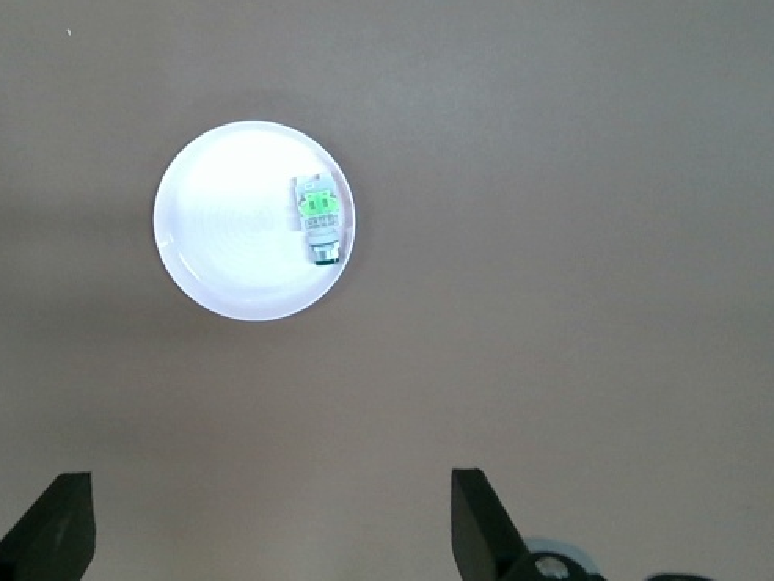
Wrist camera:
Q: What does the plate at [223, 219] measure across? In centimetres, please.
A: 18.4 centimetres
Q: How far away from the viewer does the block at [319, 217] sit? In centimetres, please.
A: Looks like 54.3 centimetres.
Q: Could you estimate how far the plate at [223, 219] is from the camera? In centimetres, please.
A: Close to 56.8 centimetres.
